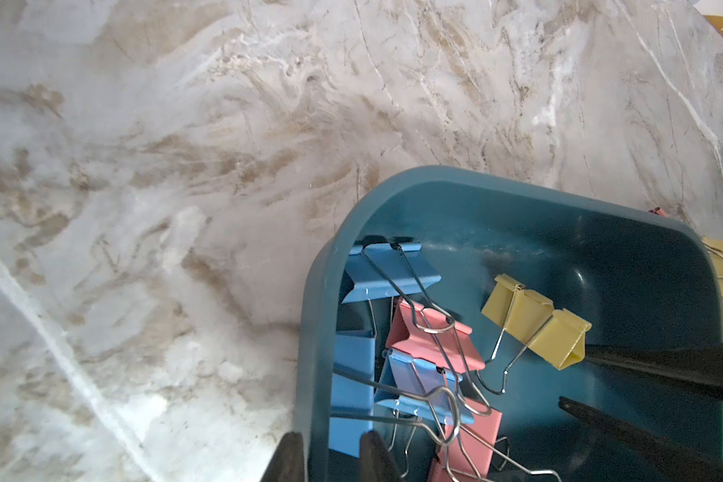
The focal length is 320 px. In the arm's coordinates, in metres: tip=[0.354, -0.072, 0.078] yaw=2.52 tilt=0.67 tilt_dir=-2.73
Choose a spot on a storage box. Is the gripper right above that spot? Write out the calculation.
Storage box: at (621, 265)
Where the gripper would land: (283, 385)
Gap right in the picture ~ 0.210 m
Gap up in the picture ~ 0.058 m
Picture right, in the arm's axes = (cos(yaw), sin(yaw)) = (cos(2.52), sin(2.52)) = (-0.813, 0.582)
Picture up, in the arm's axes = (-sin(yaw), cos(yaw)) = (-0.582, -0.813)
Move = gap right * picture right + gap up * picture up = 0.210 * (-0.813, 0.582) + 0.058 * (-0.582, -0.813) = (-0.204, 0.075) m
New position = tip + move = (0.354, -0.072) + (-0.204, 0.075) = (0.150, 0.003) m
Length of the move = sqrt((-0.204)**2 + 0.075**2) = 0.217 m
Lined up (within 0.02 m)? 0.217 >= 0.02, so no
